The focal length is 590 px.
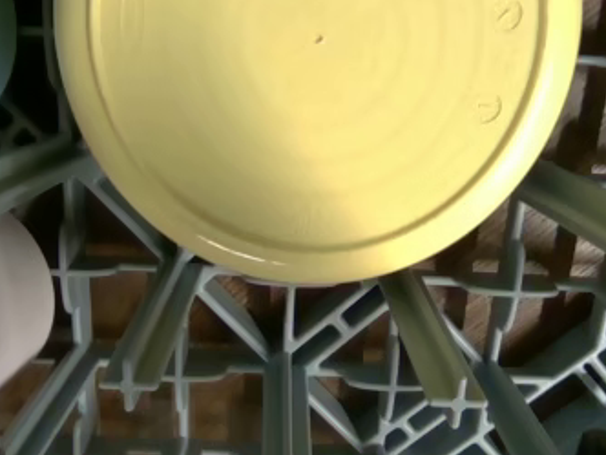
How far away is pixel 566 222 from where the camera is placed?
15.6cm

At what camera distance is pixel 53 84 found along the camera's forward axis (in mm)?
186

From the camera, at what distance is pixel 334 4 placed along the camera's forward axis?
0.107m

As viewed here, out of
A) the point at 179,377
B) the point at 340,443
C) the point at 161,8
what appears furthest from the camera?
the point at 340,443

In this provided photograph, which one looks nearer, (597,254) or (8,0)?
(8,0)

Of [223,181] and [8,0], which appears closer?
[223,181]

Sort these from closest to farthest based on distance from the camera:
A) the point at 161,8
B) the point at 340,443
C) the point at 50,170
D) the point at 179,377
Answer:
the point at 161,8 < the point at 50,170 < the point at 179,377 < the point at 340,443

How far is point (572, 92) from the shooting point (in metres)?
0.204

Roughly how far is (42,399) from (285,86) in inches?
5.31

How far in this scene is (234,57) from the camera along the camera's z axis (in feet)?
0.357

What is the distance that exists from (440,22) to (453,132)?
0.066 ft

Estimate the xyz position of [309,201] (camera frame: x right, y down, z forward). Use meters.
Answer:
(0.001, -0.005, 0.117)

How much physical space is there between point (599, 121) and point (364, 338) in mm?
112

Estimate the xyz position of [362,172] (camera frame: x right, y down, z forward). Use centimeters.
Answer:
(1.1, -1.1, 11.6)

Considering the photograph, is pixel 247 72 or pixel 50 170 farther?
pixel 50 170

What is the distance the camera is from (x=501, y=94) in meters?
0.112

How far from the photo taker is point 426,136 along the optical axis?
0.374ft

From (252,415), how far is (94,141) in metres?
0.150

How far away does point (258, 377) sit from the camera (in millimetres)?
228

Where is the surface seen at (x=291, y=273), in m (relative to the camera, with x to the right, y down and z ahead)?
(-0.003, 0.010, 0.124)

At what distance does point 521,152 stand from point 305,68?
0.045m

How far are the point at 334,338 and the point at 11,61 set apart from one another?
0.138 metres

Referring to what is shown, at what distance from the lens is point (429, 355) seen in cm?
14.5
